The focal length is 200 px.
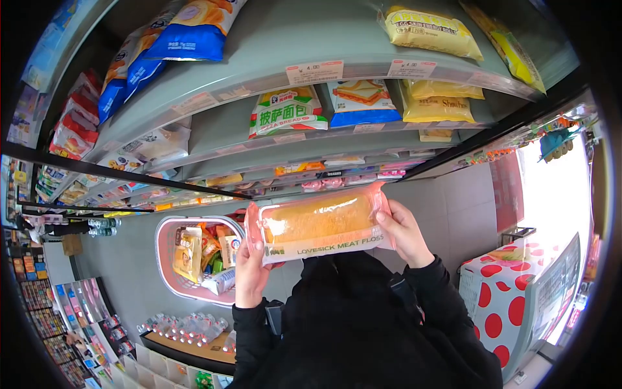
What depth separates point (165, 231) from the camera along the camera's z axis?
649 millimetres

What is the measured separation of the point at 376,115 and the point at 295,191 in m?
0.860

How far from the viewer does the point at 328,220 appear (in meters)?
0.297

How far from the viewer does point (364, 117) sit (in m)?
0.316

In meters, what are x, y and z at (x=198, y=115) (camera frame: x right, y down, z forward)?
(-0.235, -0.165, 0.374)

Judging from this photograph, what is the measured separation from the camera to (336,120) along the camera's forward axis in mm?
319

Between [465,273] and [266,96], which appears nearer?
[266,96]

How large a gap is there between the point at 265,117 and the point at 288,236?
0.212 metres

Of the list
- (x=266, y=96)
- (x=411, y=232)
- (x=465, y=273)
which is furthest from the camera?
(x=465, y=273)

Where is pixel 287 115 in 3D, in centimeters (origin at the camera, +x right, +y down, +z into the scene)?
(-2.8, -12.7, 32.3)

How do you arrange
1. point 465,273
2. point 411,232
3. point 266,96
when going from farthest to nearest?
point 465,273, point 266,96, point 411,232

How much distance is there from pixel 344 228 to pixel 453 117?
30.7cm

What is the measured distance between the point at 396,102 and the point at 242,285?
17.62 inches

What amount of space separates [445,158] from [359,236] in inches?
25.00

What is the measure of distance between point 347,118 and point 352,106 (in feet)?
0.075

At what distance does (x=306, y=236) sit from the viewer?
30.0 centimetres

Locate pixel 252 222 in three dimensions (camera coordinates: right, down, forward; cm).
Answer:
(-9.0, 5.7, 33.3)

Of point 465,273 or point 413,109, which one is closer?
point 413,109

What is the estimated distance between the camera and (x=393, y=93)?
0.336m

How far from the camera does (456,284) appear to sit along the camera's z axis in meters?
1.092

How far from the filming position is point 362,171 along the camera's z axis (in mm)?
905

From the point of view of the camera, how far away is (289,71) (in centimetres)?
16.5
